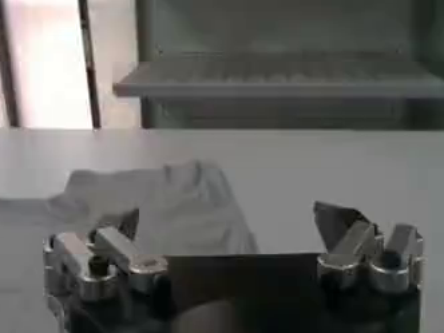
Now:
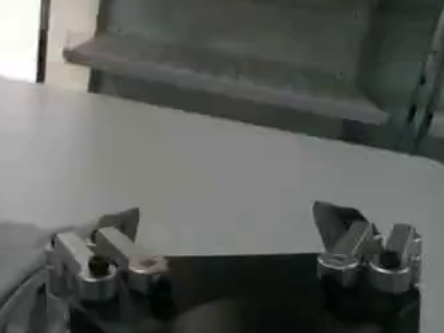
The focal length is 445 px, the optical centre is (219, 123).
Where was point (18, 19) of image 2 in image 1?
[64, 62]
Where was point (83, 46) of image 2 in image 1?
[129, 77]
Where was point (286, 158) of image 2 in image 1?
[371, 162]
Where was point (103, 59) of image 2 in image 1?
[150, 86]
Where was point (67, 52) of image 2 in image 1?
[116, 88]
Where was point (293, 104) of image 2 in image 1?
[354, 94]
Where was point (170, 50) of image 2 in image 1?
[216, 63]
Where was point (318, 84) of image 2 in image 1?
[376, 68]
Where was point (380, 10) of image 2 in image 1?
out of view
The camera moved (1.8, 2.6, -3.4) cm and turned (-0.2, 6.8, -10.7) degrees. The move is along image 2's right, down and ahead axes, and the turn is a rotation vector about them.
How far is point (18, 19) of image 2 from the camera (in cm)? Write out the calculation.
In image 1: (64, 62)
Lens distortion: small
With the camera's turn undone = (64, 62) rotated by (0.2, -6.8, 10.7) degrees = (17, 23)
Shift in y = 23 - 19 = 4 px, too small to triangulate
Depth ~ 181.1 cm
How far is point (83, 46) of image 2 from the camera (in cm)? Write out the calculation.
In image 1: (129, 77)
Lens distortion: small
With the camera's turn undone = (129, 77) rotated by (0.2, -6.8, 10.7) degrees = (83, 53)
Shift in y = 53 - 46 = 7 px, too small to triangulate
Depth ~ 126.3 cm
